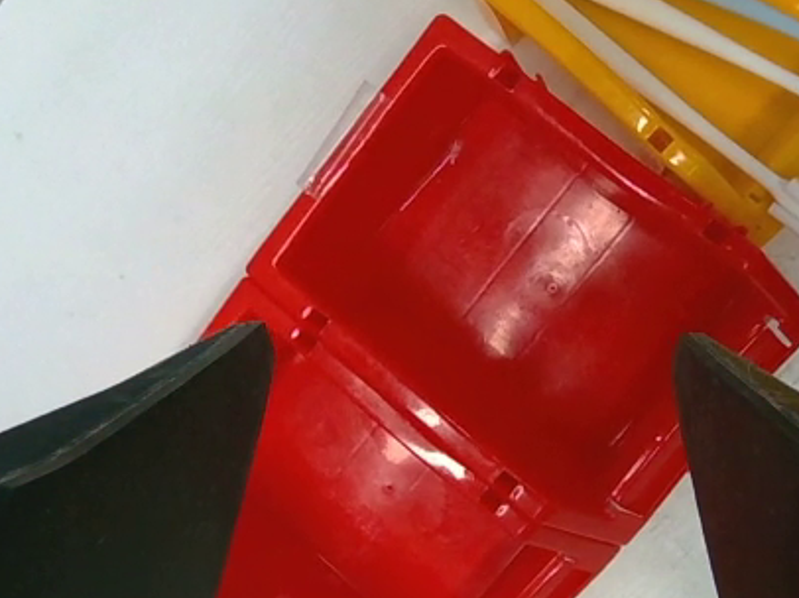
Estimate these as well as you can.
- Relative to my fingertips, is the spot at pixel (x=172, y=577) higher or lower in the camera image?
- lower
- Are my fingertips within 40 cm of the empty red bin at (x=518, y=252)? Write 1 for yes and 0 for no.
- 1
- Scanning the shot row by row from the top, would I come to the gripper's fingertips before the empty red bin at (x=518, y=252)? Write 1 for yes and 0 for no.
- 0
